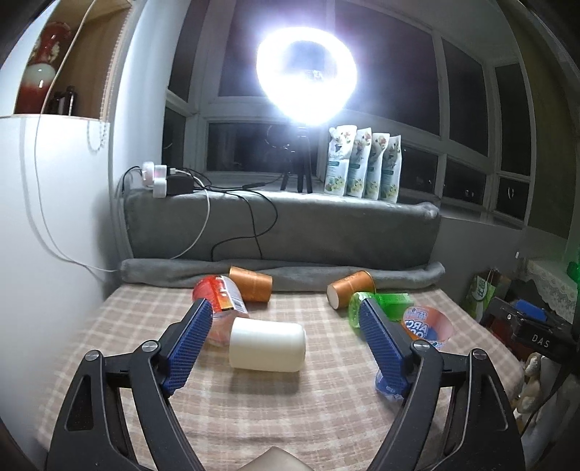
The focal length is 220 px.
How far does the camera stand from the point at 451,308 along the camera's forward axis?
419mm

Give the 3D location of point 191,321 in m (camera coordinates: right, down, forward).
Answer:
(-0.043, 0.037, 0.091)

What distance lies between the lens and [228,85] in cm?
101.7

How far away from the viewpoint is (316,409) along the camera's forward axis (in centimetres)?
22.0

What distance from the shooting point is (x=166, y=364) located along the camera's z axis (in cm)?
6.5

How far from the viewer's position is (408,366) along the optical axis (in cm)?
6.4

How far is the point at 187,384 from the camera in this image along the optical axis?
0.233 meters

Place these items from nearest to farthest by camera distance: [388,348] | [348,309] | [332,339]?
1. [388,348]
2. [332,339]
3. [348,309]

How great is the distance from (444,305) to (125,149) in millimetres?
927

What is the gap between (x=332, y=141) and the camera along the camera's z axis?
68.0cm

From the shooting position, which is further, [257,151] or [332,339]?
[257,151]

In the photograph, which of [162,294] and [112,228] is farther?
[112,228]

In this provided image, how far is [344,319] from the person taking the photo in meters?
0.408

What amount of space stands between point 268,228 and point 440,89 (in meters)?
1.728

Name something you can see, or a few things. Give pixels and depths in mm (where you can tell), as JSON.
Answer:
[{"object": "red-labelled bottle", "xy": [221, 297], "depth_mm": 320}, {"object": "white cup", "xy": [268, 343], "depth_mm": 260}, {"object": "ring light", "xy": [306, 70]}]

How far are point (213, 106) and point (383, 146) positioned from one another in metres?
0.944

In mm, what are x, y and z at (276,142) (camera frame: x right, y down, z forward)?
(-56, -570, 1211)

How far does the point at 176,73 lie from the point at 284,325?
118.4 centimetres
